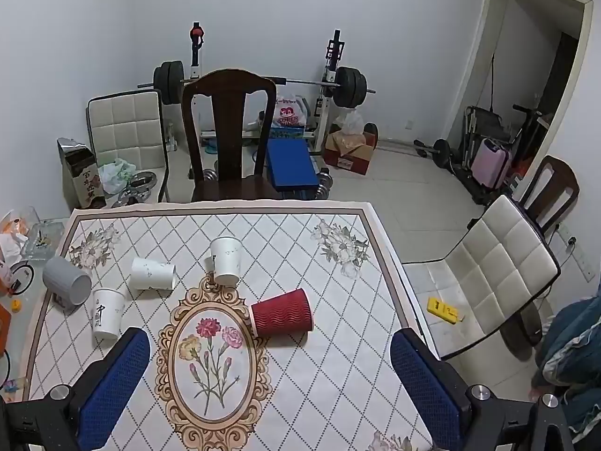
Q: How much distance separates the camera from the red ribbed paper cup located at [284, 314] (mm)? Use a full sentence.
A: The red ribbed paper cup located at [284, 314] is at a depth of 512 millimeters.
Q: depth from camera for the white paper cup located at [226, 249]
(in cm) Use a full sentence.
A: From the lens, the white paper cup located at [226, 249] is about 60.8 centimeters away.
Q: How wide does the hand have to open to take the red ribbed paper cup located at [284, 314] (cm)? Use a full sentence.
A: Width-wise, the red ribbed paper cup located at [284, 314] comes in at 7.1 centimeters.
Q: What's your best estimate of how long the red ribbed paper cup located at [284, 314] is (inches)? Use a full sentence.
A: At its longest, the red ribbed paper cup located at [284, 314] measures roughly 4.2 inches.
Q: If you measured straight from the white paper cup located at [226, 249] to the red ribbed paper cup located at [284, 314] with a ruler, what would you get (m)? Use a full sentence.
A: The direct distance between the white paper cup located at [226, 249] and the red ribbed paper cup located at [284, 314] works out to 0.192 meters.
